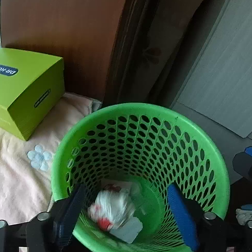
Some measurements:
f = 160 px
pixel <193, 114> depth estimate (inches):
22.6
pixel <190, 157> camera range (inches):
11.8
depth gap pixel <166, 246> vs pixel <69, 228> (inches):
4.2
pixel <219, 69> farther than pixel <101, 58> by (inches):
5.9
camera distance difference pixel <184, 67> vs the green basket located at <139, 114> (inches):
8.0
